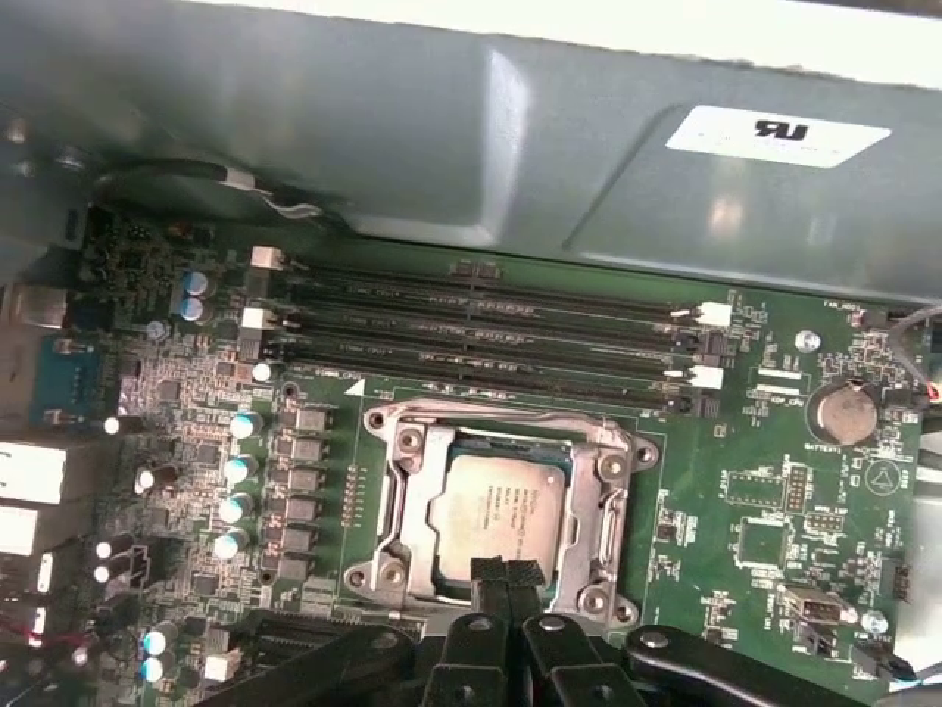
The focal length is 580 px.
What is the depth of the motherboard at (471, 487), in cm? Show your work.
True span ≈ 28.2 cm
Endpoints: (118, 460), (907, 521)
Span in pixels = √((907 − 118)² + (521 − 460)²) = 791 px
Depth = focal length × true span ÷ span in pixels = 580 × 28.2 ÷ 791 = 20.7 cm
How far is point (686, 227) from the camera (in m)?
0.154
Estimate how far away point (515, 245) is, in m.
0.196
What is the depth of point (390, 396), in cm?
20.6
